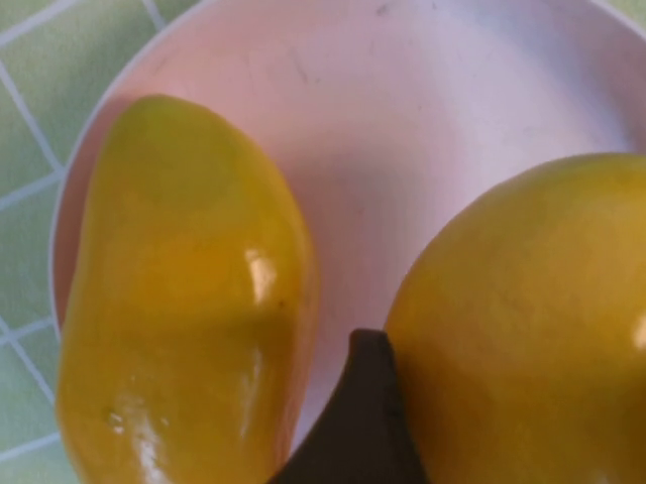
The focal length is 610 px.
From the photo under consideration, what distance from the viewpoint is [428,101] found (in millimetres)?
165

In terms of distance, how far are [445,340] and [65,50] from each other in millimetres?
139

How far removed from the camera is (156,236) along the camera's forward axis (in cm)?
12.9

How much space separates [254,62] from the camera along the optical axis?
0.16 meters

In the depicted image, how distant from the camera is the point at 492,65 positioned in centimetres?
16.0

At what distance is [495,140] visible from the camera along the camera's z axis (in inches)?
6.56

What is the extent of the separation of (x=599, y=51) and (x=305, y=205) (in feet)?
0.28

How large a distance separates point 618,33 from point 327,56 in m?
0.07

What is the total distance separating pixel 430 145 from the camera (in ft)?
0.55

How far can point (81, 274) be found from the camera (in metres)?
0.14

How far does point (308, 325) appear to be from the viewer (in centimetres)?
15.2

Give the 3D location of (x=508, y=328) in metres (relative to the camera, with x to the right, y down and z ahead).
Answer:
(0.028, 0.012, 0.091)

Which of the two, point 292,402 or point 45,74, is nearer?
point 292,402

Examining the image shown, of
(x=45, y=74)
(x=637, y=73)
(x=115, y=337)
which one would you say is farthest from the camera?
(x=45, y=74)

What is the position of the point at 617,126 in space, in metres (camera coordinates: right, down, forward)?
(0.079, -0.033, 0.163)

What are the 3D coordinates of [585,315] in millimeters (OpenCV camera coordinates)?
(37, 9, 86)

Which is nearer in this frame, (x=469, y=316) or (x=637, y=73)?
(x=469, y=316)

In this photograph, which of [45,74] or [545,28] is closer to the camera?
[545,28]

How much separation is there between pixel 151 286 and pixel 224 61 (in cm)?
6.7

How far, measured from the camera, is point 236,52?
161 millimetres

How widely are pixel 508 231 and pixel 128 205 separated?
0.262 ft

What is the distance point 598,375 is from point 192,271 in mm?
80

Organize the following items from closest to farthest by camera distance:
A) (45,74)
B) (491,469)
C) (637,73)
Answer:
(491,469) → (637,73) → (45,74)
